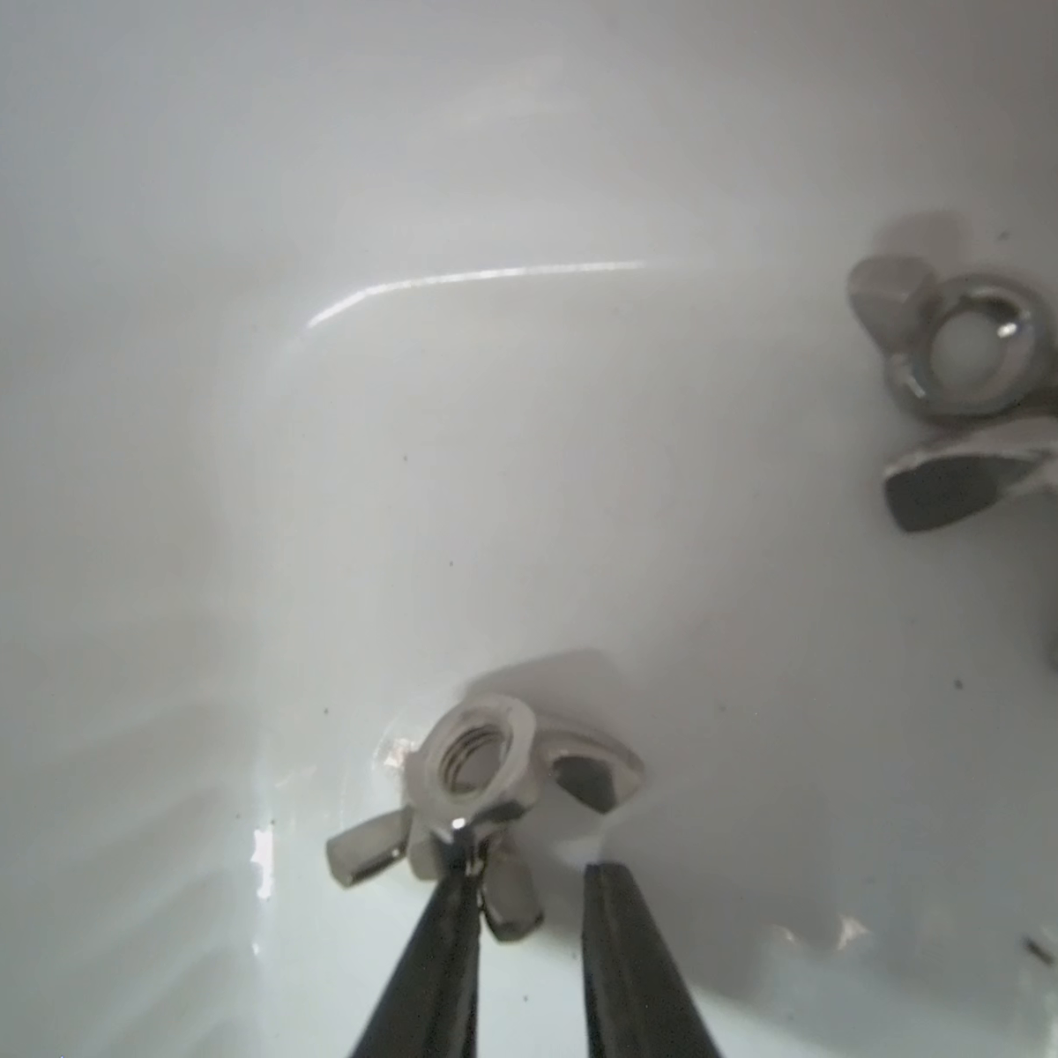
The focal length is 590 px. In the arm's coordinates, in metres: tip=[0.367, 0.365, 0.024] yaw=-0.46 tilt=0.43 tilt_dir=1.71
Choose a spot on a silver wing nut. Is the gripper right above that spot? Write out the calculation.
Silver wing nut: pixel (474, 787)
Going straight down, the gripper lands at: (494, 885)
Error right in the image: about -0.004 m
Error up in the image: about 0.013 m
Image right, in the arm's axes = (cos(yaw), sin(yaw)) = (cos(-0.46), sin(-0.46)) = (0.896, -0.444)
Image up, in the arm's axes = (-sin(yaw), cos(yaw)) = (0.444, 0.896)
Move = error right * image right + error up * image up = -0.004 * (0.896, -0.444) + 0.013 * (0.444, 0.896) = (0.002, 0.013) m
New position = tip + move = (0.367, 0.365) + (0.002, 0.013) = (0.369, 0.378) m
Distance to move = sqrt(0.002^2 + 0.013^2) = 0.013 m
Lined up (within 0.02 m)? 0.013 < 0.02, so yes
